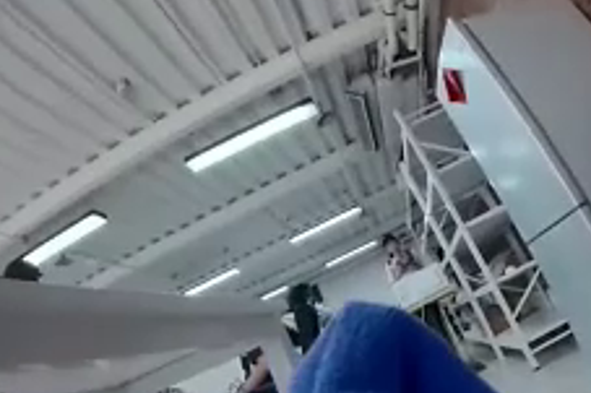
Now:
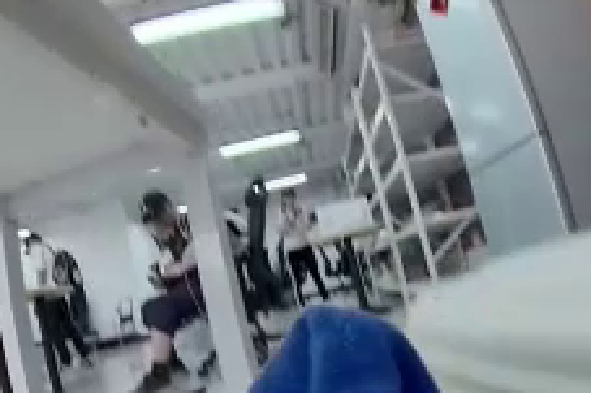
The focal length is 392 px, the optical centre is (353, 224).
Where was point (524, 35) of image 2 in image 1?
[542, 111]
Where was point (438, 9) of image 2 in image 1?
[456, 98]
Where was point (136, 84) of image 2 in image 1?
[215, 325]
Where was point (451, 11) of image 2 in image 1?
[469, 99]
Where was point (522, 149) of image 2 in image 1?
[567, 222]
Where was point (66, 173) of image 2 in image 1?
[169, 363]
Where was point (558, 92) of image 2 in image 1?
[589, 158]
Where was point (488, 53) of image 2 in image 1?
[512, 136]
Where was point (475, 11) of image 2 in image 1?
[490, 98]
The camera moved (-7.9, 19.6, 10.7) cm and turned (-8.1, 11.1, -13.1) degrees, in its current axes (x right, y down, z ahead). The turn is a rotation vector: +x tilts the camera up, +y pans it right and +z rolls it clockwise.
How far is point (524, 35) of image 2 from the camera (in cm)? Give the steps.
In image 1: (542, 111)
Lens distortion: too large to triangulate
Estimated depth: about 116.3 cm
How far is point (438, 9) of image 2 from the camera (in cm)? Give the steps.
In image 1: (456, 98)
Lens distortion: too large to triangulate
Estimated depth: about 145.1 cm
